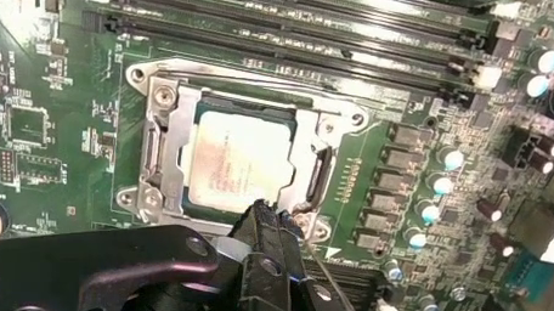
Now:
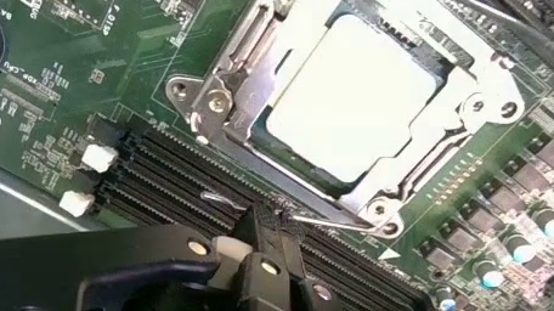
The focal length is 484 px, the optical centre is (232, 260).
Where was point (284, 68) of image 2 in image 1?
[183, 159]
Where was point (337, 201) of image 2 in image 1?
hidden
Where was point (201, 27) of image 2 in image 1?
[121, 155]
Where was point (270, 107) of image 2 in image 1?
[186, 187]
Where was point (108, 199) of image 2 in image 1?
hidden
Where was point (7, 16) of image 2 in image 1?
[3, 197]
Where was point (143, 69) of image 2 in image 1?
[98, 195]
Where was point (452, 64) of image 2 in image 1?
[295, 110]
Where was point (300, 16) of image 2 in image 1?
[176, 124]
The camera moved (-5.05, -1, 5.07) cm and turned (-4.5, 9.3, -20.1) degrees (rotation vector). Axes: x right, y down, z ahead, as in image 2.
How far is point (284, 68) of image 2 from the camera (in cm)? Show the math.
Same point in image 1: (183, 159)
Lens distortion: small
Corrected for the turn = (183, 159) rotated by (4.5, -9.3, 20.1) degrees = (148, 91)
Disparity in x = 148 - 284 = -136 px
Pixels from centre = 148 - 232 = -84 px
Depth = (focal length * move right - pixels from centre * move ahead) / disparity = (484 * (-5.05) - (-84) * 5.07) / (-136) = (-2444.2 - (-425.88)) / (-136) = -2018.32 / (-136) = 14.8 cm
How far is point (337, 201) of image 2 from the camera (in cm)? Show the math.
Same point in image 1: hidden, so can't triangulate
Depth by eye ~ 17.5 cm
